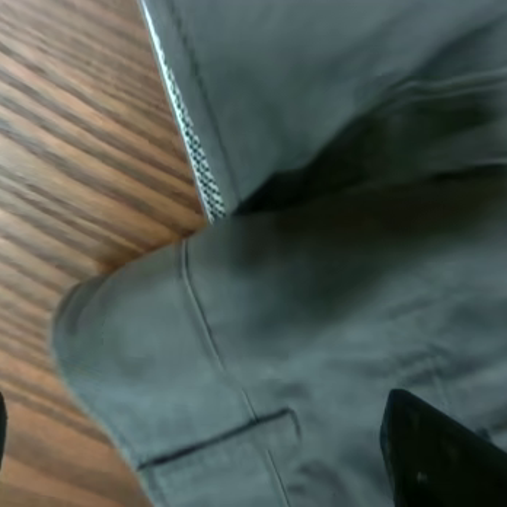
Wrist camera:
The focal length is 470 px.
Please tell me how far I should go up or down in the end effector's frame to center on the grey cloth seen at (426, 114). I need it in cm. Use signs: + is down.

-5.0

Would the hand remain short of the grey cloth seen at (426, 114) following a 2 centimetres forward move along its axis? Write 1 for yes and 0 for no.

1

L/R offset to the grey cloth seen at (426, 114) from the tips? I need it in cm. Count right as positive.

5.8

